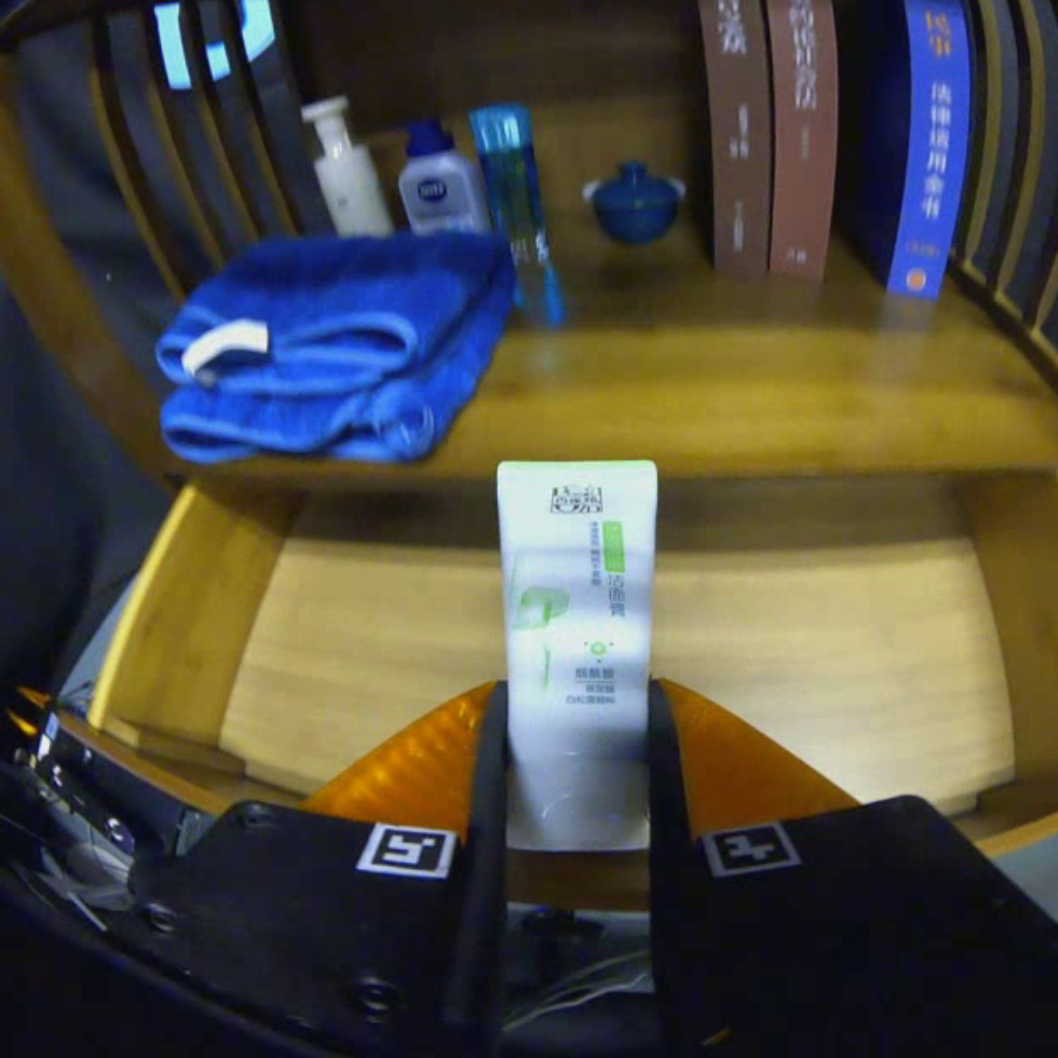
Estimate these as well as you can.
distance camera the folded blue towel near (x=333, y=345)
The camera is 24.1 centimetres from the folded blue towel near (x=333, y=345).

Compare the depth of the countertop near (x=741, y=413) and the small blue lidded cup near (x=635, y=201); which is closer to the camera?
Pretty sure it's the countertop.

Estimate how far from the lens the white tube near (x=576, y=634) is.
It's roughly 13.0 centimetres from the lens.

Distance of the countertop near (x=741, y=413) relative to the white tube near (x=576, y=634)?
Around 15.9 centimetres.

